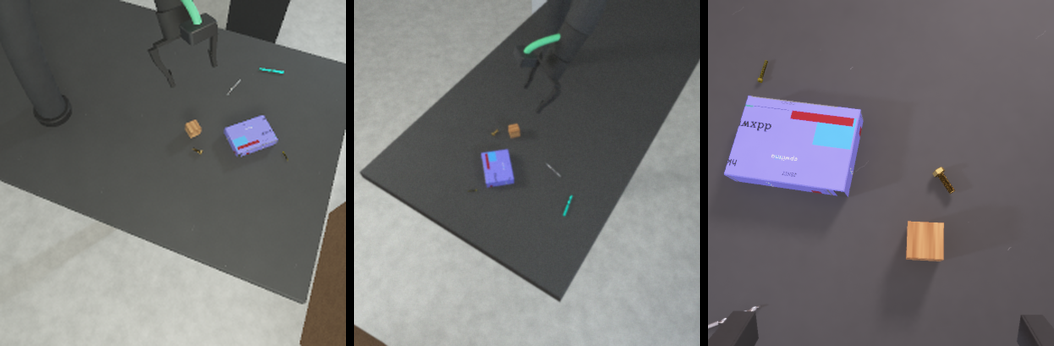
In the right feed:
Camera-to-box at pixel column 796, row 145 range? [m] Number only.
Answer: 0.265
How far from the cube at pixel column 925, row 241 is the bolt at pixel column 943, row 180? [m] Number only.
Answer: 0.059
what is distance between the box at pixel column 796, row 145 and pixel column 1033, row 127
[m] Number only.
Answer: 0.206
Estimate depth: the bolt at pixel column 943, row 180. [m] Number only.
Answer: 0.261
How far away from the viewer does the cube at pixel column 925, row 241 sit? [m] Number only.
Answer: 0.228
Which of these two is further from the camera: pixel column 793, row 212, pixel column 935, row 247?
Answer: pixel column 793, row 212
